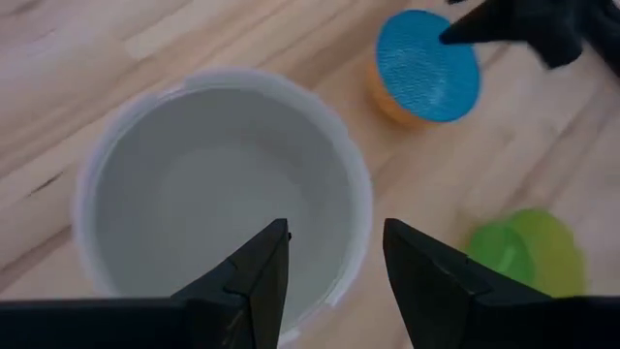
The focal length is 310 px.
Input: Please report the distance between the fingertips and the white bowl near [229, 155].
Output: 0.202 meters
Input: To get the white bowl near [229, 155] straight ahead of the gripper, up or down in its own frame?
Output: down
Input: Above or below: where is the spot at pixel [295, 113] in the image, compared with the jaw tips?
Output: above
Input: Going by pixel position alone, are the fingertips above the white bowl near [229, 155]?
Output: no
